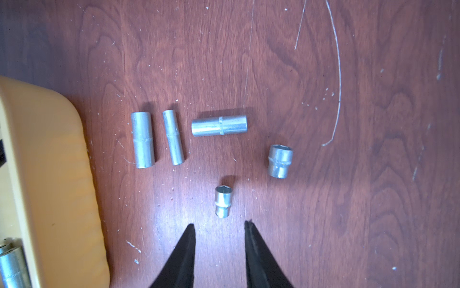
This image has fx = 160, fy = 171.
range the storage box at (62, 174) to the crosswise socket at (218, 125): 13.4 centimeters.
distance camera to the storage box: 13.2 centimeters.
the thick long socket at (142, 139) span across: 1.6 centimeters.
